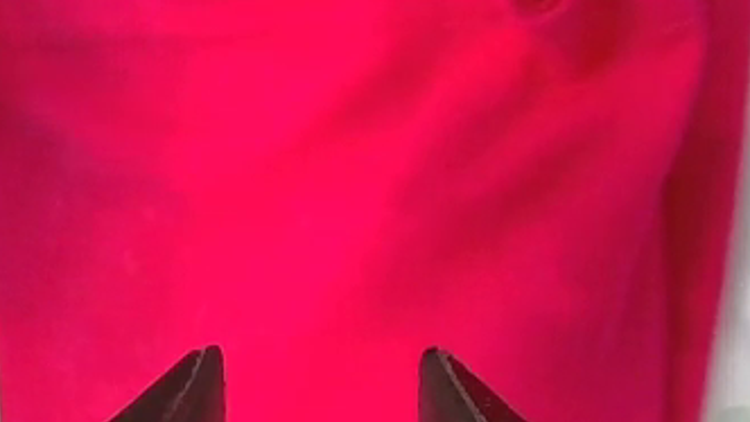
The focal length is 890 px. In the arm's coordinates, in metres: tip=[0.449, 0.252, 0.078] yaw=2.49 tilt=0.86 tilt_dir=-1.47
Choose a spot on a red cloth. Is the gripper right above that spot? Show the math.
Red cloth: at (358, 75)
Spot straight below the gripper: (489, 281)
Offset right in the image ≈ -0.034 m
Offset up in the image ≈ 0.043 m
Image right, in the arm's axes = (cos(yaw), sin(yaw)) = (cos(2.49), sin(2.49)) = (-0.795, 0.606)
Image up, in the arm's axes = (-sin(yaw), cos(yaw)) = (-0.606, -0.795)
Move = offset right × image right + offset up × image up = -0.034 × (-0.795, 0.606) + 0.043 × (-0.606, -0.795) = (0.001, -0.055) m
New position = tip + move = (0.449, 0.252) + (0.001, -0.055) = (0.450, 0.197) m
Length of the move = √(0.001² + (-0.055)²) = 0.055 m
Lined up (within 0.02 m)? 0.055 ≥ 0.02, so no
